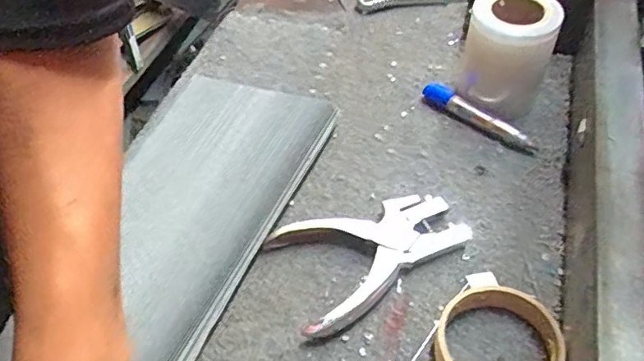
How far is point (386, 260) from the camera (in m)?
0.45
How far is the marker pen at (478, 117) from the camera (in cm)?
53.9
